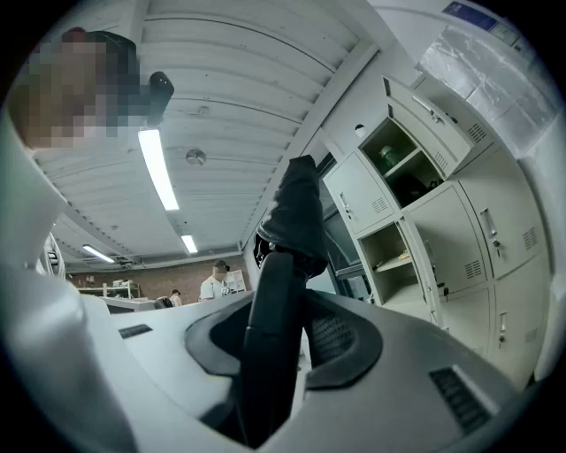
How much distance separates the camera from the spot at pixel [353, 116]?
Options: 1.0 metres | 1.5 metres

1.0 metres

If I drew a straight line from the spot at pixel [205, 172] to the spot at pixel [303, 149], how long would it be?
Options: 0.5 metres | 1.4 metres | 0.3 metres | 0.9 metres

1.4 metres

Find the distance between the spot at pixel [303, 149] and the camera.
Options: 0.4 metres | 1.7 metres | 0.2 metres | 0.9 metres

1.7 metres

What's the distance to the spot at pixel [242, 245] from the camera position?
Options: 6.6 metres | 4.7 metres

4.7 metres

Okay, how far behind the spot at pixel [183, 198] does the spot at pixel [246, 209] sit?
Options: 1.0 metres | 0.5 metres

1.0 metres

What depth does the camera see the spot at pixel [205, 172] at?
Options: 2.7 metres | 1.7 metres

1.7 metres

